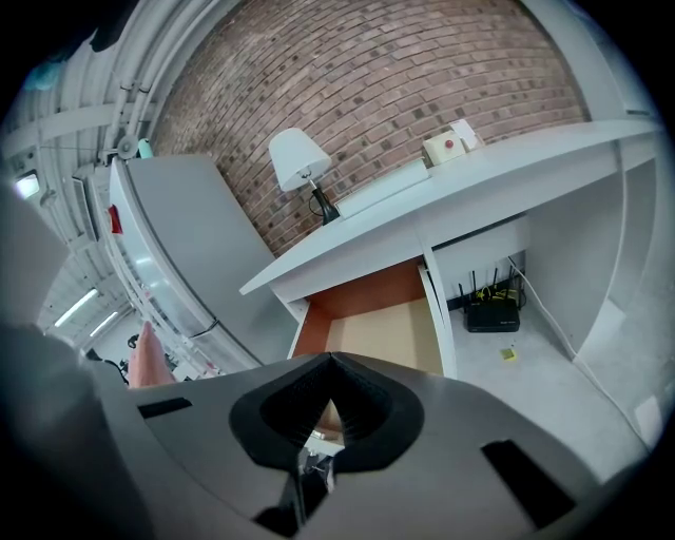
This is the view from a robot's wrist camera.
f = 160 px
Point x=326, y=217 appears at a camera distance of 22 in.
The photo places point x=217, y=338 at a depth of 18 in.
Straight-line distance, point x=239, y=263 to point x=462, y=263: 39 in.
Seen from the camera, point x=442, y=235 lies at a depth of 7 in.
